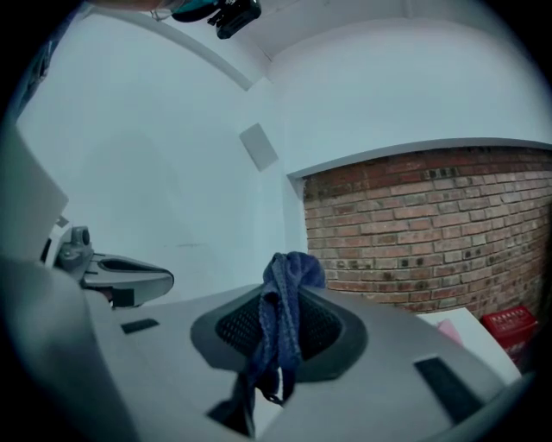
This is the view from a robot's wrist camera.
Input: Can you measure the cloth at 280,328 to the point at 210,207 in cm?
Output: 50.8 centimeters.
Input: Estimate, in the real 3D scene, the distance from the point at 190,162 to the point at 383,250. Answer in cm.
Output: 94.0 centimeters.
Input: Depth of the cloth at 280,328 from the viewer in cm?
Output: 8.1 centimeters.
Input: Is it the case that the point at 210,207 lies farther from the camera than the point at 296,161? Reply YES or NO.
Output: NO.
